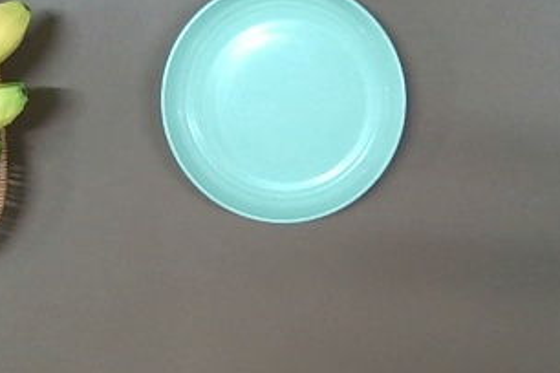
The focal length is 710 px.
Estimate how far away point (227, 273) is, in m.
0.636
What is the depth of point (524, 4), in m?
0.575
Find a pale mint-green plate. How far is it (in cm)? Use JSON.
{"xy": [282, 81], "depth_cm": 59.3}
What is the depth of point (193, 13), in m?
0.587
